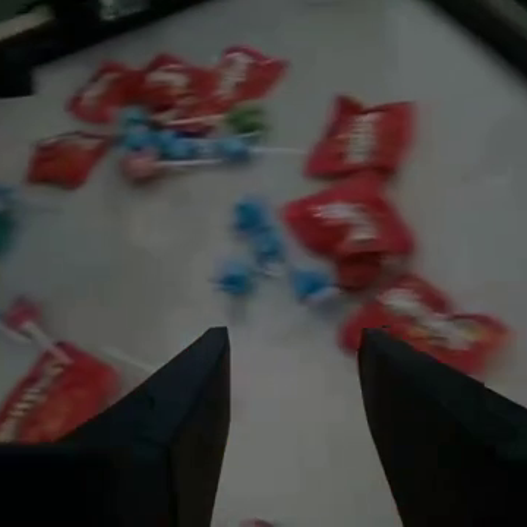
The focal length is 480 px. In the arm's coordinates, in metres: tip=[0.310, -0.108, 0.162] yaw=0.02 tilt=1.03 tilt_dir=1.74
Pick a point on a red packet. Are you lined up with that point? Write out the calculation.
Red packet: at (365, 141)
Spot straight below the gripper: (358, 499)
Gap right in the picture ≈ 0.038 m
Gap up in the picture ≈ 0.245 m
Picture right, in the arm's axes = (cos(yaw), sin(yaw)) = (cos(0.02), sin(0.02)) = (1.000, 0.020)
Picture up, in the arm's axes = (-sin(yaw), cos(yaw)) = (-0.020, 1.000)
Move = gap right · picture right + gap up · picture up = 0.038 · (1.000, 0.020) + 0.245 · (-0.020, 1.000) = (0.033, 0.246) m
Goal = tip + move = (0.310, -0.108) + (0.033, 0.246) = (0.343, 0.138) m
Length of the move = √(0.033² + 0.246²) = 0.248 m
Lined up (within 0.02 m)? 0.248 ≥ 0.02, so no
